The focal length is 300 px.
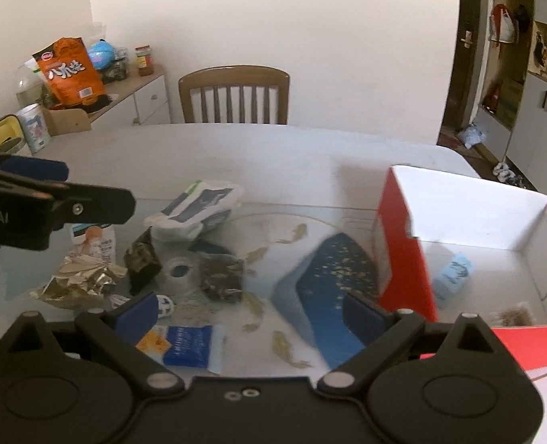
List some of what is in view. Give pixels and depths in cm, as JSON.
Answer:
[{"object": "wooden chair", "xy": [234, 76], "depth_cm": 103.5}, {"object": "tape roll", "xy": [178, 272], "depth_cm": 31.3}, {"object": "orange bag", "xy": [71, 71], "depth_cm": 59.0}, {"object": "mat", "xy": [322, 272], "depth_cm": 32.9}, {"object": "blue sachet", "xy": [186, 346], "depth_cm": 24.2}, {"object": "crumpled foil wrapper", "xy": [77, 280], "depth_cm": 26.1}]

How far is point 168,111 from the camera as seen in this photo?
1.186 meters

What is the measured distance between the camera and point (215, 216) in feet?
1.135

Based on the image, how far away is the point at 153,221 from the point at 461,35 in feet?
9.674

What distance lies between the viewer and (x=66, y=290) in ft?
0.824

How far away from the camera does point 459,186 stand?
304 millimetres

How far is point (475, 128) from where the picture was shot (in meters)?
2.193

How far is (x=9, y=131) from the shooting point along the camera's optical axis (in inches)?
18.61

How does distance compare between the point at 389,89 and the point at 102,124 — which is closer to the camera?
the point at 102,124

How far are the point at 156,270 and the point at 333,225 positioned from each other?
22.7 centimetres

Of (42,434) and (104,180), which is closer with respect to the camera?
(42,434)

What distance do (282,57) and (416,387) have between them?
120.8cm

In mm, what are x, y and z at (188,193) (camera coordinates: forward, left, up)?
(397, 116, 39)

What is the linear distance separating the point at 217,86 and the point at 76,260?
0.957m

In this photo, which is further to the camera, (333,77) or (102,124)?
(333,77)

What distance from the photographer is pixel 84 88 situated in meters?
0.643

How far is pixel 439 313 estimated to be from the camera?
10.95 inches

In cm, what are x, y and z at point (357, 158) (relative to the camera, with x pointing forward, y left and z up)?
(53.3, -15.7, 11.8)
